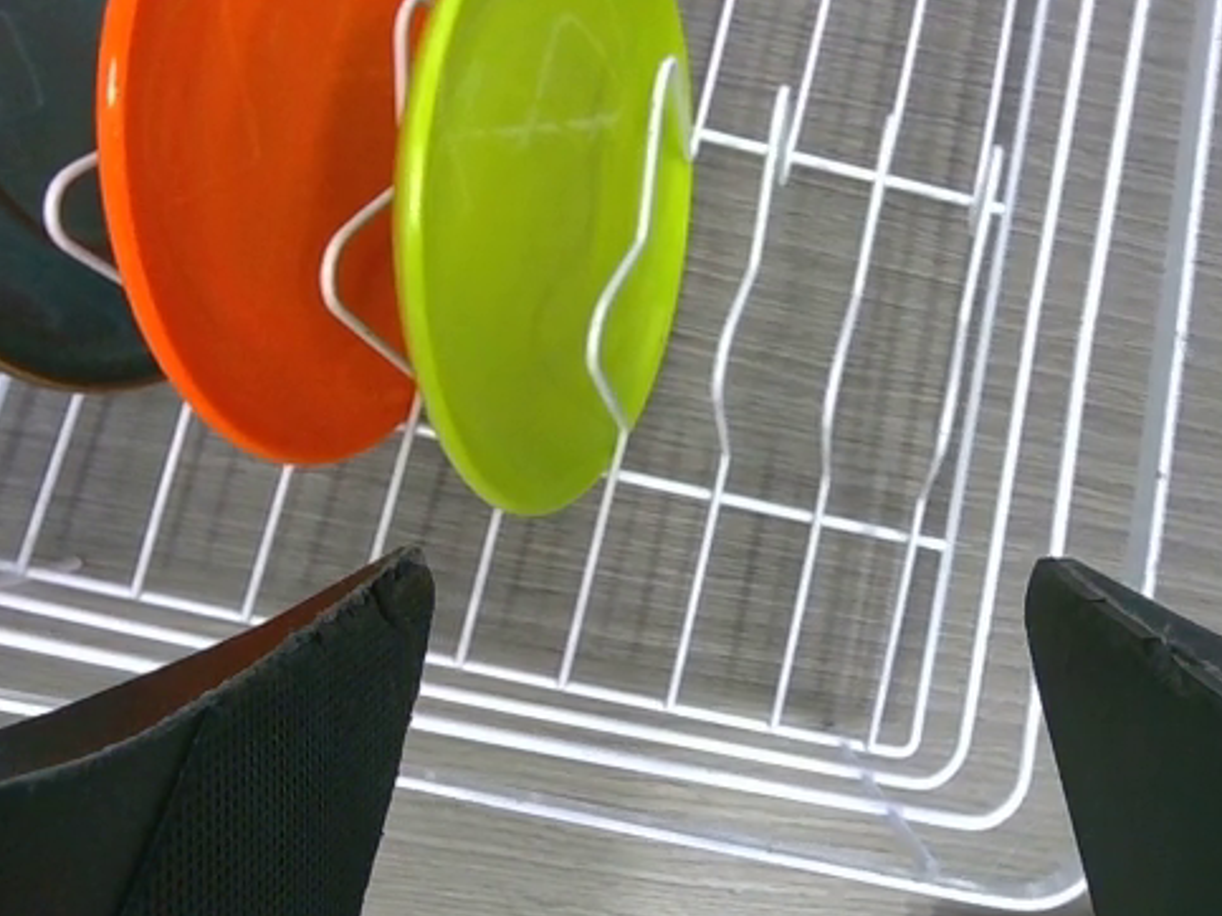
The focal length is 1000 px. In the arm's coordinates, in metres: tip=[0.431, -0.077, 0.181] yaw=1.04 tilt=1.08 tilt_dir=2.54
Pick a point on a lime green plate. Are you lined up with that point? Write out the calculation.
Lime green plate: at (545, 188)
Where the gripper would land, going straight down: (676, 622)
Error right in the image ≈ -0.037 m
Error up in the image ≈ 0.097 m
Image right, in the arm's axes = (cos(yaw), sin(yaw)) = (cos(1.04), sin(1.04)) = (0.506, 0.862)
Image up, in the arm's axes = (-sin(yaw), cos(yaw)) = (-0.862, 0.506)
Move = error right × image right + error up × image up = -0.037 × (0.506, 0.862) + 0.097 × (-0.862, 0.506) = (-0.102, 0.017) m
Goal = tip + move = (0.431, -0.077) + (-0.102, 0.017) = (0.329, -0.060) m
Distance to move = √((-0.102)² + 0.017²) = 0.103 m
Lined up (within 0.02 m)? 0.103 ≥ 0.02, so no
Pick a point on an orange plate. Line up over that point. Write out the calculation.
Orange plate: at (266, 150)
Where the gripper would land, going straight down: (676, 622)
Error right in the image ≈ -0.099 m
Error up in the image ≈ 0.102 m
Image right, in the arm's axes = (cos(yaw), sin(yaw)) = (cos(1.04), sin(1.04)) = (0.506, 0.862)
Image up, in the arm's axes = (-sin(yaw), cos(yaw)) = (-0.862, 0.506)
Move = error right × image right + error up × image up = -0.099 × (0.506, 0.862) + 0.102 × (-0.862, 0.506) = (-0.138, -0.034) m
Goal = tip + move = (0.431, -0.077) + (-0.138, -0.034) = (0.293, -0.111) m
Distance to move = √((-0.138)² + (-0.034)²) = 0.142 m
Already lined up (within 0.02 m)? 0.142 ≥ 0.02, so no
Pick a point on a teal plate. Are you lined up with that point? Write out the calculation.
Teal plate: at (26, 125)
Where the gripper would land, going straight down: (676, 622)
Error right in the image ≈ -0.155 m
Error up in the image ≈ 0.110 m
Image right, in the arm's axes = (cos(yaw), sin(yaw)) = (cos(1.04), sin(1.04)) = (0.506, 0.862)
Image up, in the arm's axes = (-sin(yaw), cos(yaw)) = (-0.862, 0.506)
Move = error right × image right + error up × image up = -0.155 × (0.506, 0.862) + 0.110 × (-0.862, 0.506) = (-0.173, -0.078) m
Goal = tip + move = (0.431, -0.077) + (-0.173, -0.078) = (0.258, -0.155) m
Distance to move = √((-0.173)² + (-0.078)²) = 0.190 m
Lined up (within 0.02 m)? 0.190 ≥ 0.02, so no
